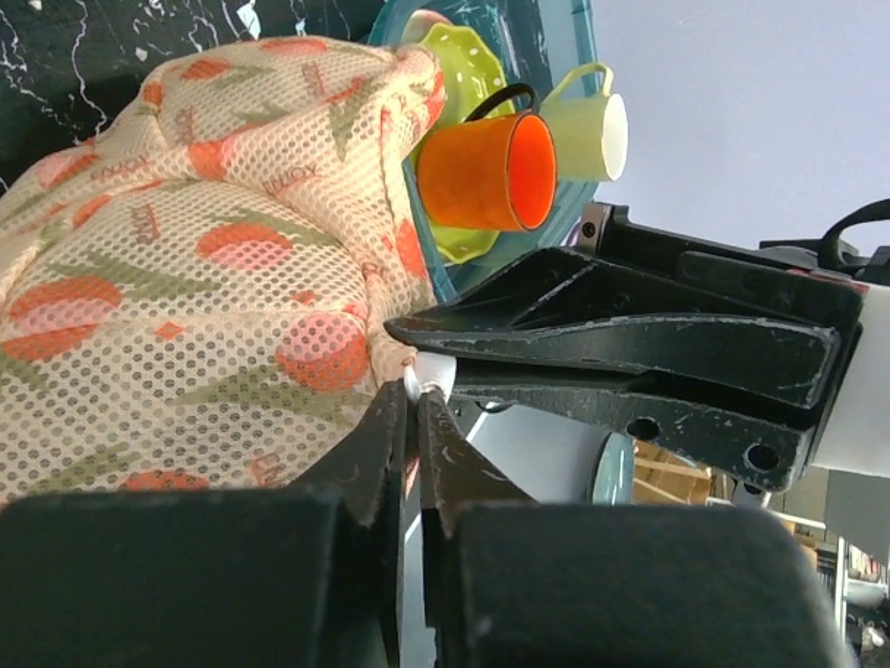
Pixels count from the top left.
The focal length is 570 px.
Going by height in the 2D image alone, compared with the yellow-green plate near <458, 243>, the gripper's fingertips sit lower.
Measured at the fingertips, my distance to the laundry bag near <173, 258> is 8 cm.
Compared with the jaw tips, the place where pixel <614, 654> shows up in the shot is lower.
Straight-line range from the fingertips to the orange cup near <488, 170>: 30 cm.
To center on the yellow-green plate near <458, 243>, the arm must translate right.
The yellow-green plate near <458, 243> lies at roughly 51 cm from the camera.
